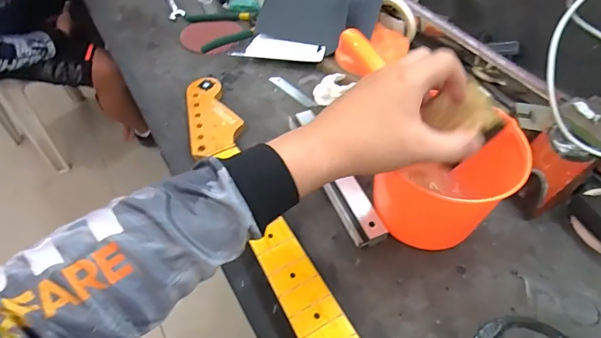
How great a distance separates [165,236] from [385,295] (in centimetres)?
25.5

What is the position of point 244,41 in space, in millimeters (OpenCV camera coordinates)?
(-106, -242, 707)

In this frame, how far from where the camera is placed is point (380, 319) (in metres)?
0.394

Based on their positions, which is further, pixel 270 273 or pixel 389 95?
pixel 270 273

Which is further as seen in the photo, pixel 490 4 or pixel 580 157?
pixel 490 4

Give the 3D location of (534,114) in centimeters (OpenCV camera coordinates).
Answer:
(30.4, -7.1, 47.9)

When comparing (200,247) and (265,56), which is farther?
(265,56)

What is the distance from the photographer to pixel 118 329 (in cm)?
25.0

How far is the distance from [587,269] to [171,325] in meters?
1.037

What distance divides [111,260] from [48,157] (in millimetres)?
1529

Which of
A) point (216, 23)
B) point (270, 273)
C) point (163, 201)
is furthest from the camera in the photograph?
point (216, 23)

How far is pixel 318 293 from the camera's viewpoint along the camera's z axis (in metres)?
0.386

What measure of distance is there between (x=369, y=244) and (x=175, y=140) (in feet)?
1.086

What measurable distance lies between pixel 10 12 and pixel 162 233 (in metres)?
1.090

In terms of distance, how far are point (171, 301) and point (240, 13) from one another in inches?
25.43

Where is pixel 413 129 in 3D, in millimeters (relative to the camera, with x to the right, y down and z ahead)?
(93, -33, 306)

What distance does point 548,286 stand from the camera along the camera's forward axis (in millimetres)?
406

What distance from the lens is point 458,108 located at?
1.187 feet

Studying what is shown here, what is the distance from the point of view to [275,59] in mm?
677

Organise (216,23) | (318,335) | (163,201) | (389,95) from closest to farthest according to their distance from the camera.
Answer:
(163,201), (389,95), (318,335), (216,23)

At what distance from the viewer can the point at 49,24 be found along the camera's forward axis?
1144 millimetres

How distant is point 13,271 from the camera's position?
0.771 ft

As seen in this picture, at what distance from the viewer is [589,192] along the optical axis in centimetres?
46.2
